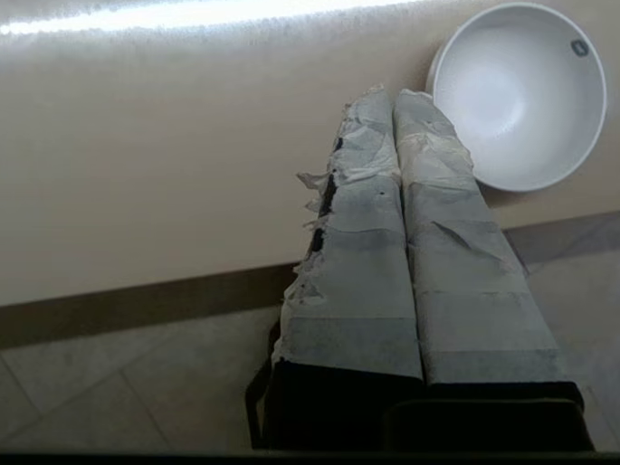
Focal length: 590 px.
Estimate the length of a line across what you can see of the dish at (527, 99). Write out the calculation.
Actual span: about 11.3 cm
Edge pixels: (479, 13), (570, 174)
Apparent span = sqrt((570 - 479)^2 + (174 - 13)^2) = 185 px
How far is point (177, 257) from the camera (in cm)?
38.6
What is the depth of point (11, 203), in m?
0.366
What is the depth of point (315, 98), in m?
0.401
